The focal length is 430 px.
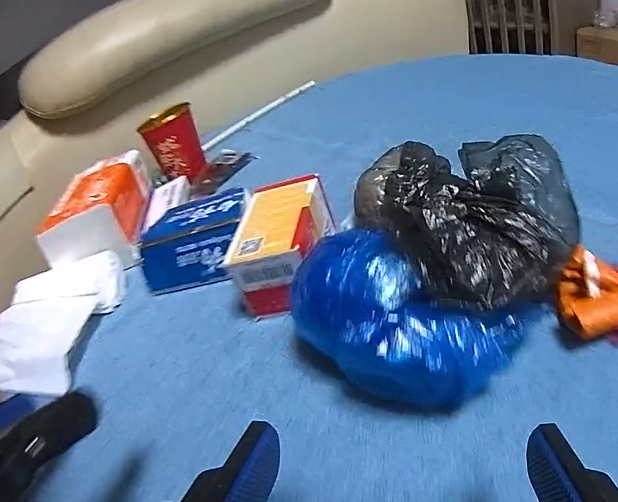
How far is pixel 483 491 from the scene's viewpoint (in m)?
0.14

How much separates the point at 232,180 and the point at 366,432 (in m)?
0.34

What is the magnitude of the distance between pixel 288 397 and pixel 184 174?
13.70 inches

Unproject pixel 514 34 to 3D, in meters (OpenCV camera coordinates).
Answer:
(0.909, -1.086, 1.727)

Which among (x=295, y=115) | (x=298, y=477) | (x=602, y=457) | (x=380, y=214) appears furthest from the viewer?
(x=295, y=115)

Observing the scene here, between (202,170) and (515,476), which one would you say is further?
(202,170)

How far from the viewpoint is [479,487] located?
143 millimetres

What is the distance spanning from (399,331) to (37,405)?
0.29 metres

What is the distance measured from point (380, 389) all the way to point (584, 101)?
42.2 cm

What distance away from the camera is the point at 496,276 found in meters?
0.17

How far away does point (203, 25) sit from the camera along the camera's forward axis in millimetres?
552

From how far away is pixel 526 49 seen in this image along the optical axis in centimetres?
172.8

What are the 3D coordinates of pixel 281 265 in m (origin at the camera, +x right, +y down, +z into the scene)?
(-0.015, 0.007, 0.235)

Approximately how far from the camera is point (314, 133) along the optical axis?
0.50m

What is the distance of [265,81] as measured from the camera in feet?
2.18

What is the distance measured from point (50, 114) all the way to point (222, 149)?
260 mm

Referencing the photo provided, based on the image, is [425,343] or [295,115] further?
[295,115]

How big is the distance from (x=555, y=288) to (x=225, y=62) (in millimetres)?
592

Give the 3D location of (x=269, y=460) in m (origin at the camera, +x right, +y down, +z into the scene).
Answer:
(-0.012, 0.055, 0.105)

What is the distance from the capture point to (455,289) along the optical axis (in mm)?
164

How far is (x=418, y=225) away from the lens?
0.614 feet

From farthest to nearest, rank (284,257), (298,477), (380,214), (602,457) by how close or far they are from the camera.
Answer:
(284,257), (380,214), (298,477), (602,457)
